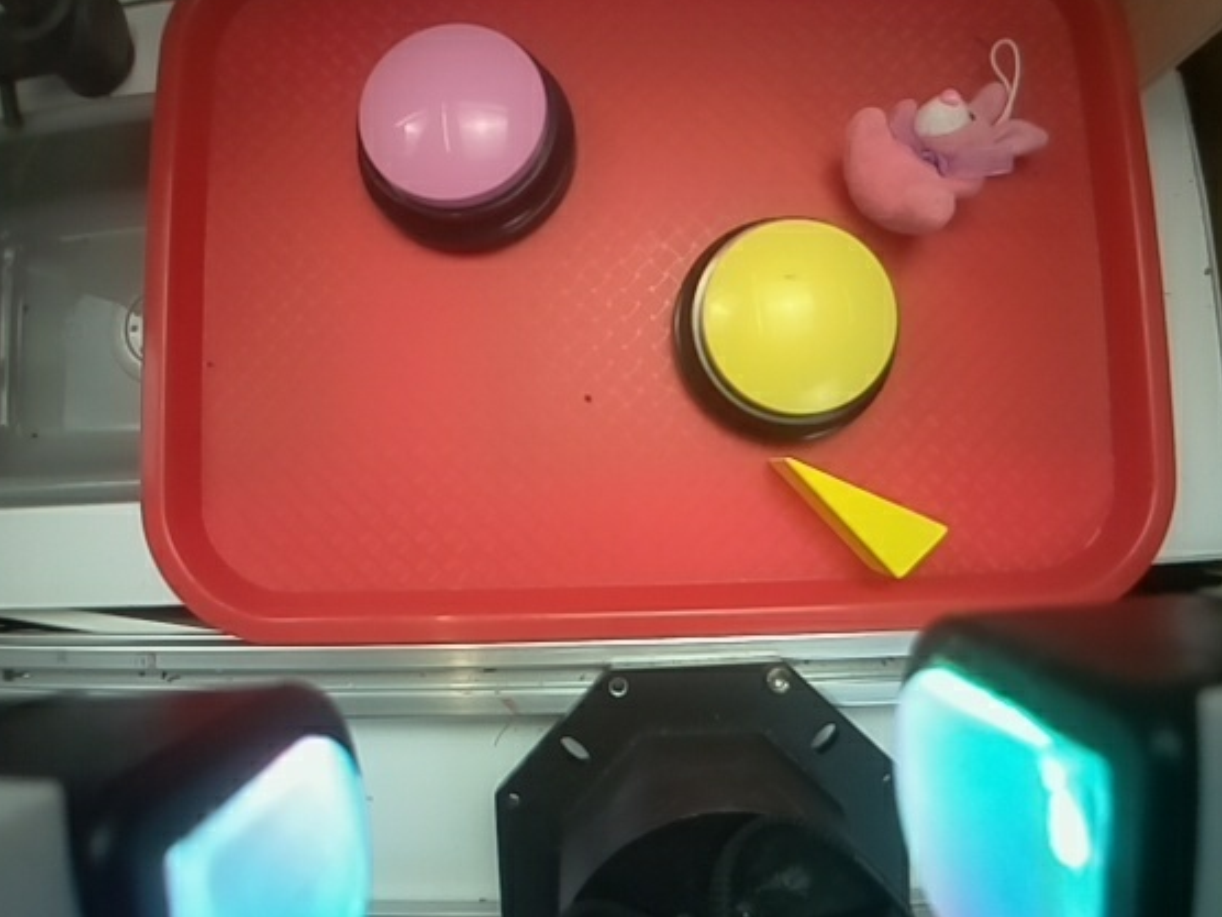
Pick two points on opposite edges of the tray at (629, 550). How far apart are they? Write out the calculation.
Actual size ≈ 40.6 cm
Edges: (148, 289), (1161, 289)
Apparent size = 1161 − 148 = 1013 px
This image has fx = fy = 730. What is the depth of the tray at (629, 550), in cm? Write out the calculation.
Distance = focal length × actual size / apparent size = 730 × 40.6 / 1013 = 29.3 cm
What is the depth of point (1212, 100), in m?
0.311
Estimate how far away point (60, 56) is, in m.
0.276
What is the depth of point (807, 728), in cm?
26.8
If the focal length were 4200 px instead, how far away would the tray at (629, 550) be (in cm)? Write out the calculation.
Distance = focal length × actual size / apparent size = 4200 × 40.6 / 1013 = 168.3 cm
